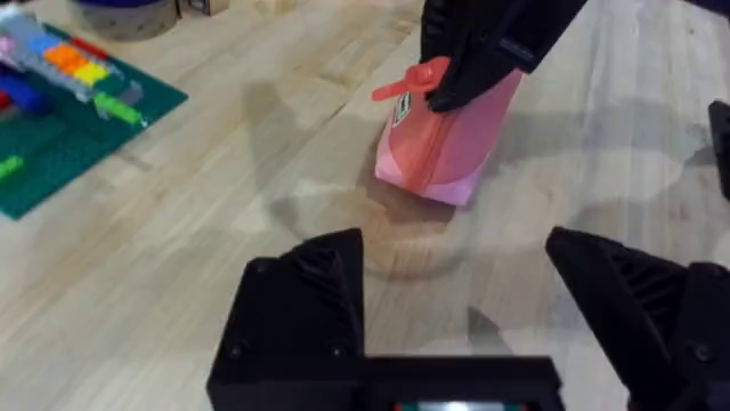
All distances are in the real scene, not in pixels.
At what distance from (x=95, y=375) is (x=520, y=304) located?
271 millimetres

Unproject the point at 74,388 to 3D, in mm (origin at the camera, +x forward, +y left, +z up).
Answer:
(217, 150, -93)

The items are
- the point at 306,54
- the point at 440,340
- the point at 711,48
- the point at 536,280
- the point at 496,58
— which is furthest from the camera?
the point at 711,48

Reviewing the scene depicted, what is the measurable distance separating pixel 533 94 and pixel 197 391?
1.474ft

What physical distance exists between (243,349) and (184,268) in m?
0.18

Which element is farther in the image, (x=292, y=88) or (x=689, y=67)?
(x=689, y=67)

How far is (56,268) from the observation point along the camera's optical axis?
25.3 centimetres

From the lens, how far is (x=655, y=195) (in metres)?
0.41

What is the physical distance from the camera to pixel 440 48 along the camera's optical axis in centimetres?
24.4

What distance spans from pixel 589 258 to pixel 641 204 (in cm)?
30.2

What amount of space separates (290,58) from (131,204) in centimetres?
22.5

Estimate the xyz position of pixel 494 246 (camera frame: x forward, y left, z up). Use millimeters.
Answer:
(331, -106, -29)

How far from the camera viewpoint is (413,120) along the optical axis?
28.8 centimetres

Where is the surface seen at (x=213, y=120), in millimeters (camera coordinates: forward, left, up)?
(355, 126, 76)

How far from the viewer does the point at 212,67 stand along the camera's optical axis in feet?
1.30

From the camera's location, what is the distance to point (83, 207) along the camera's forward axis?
28.1cm

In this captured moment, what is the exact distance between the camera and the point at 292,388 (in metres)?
0.10

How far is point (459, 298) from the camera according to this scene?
295 millimetres

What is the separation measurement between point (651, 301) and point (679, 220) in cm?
33.8

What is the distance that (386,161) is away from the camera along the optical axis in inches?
11.86

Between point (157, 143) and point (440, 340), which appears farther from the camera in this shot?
point (157, 143)

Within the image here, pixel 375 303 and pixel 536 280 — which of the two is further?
pixel 536 280

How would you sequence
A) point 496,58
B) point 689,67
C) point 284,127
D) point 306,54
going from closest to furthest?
point 496,58 < point 284,127 < point 306,54 < point 689,67
